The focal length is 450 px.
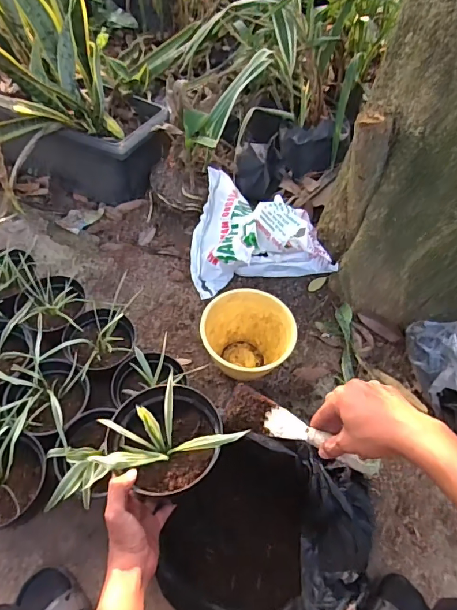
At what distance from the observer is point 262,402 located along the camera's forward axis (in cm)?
58.9

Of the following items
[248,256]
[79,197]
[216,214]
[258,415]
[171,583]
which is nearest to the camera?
[258,415]

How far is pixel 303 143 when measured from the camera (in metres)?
1.15

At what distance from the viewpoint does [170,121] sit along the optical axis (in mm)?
1076

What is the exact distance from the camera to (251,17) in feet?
3.94

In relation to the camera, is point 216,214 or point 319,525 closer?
point 319,525

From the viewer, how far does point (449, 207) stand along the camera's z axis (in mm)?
713

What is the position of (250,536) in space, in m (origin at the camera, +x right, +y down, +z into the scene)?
(0.036, 0.381, 0.736)

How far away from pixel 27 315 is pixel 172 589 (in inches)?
20.88

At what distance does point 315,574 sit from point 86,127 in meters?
1.03

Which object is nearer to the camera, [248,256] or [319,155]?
[248,256]

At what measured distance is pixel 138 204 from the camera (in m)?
1.19

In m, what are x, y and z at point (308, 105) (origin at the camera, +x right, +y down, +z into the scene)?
(0.211, -0.523, 1.176)

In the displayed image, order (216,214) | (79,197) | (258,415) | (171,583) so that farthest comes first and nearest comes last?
(79,197) → (216,214) → (171,583) → (258,415)

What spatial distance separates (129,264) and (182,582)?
66.3 centimetres

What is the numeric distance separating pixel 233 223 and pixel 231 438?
0.56m

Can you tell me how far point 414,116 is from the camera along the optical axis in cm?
69.9

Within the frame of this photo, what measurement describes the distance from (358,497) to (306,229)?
20.17 inches

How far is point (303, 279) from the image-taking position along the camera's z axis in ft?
3.44

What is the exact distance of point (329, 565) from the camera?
689mm

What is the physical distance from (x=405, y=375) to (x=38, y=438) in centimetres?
70.8

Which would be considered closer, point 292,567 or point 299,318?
point 292,567

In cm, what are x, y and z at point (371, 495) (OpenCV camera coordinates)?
(25.4, 33.8, 79.3)
